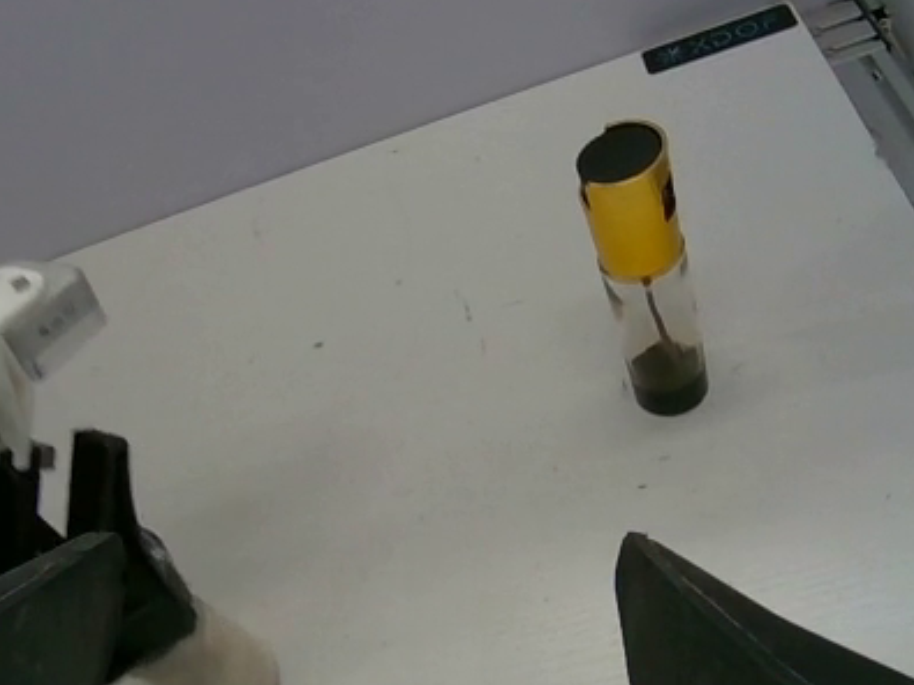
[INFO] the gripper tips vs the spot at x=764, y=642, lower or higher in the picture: higher
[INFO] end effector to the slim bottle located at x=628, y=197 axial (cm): 25.5
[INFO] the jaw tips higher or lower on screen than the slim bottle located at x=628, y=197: lower
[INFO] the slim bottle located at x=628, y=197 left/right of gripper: right
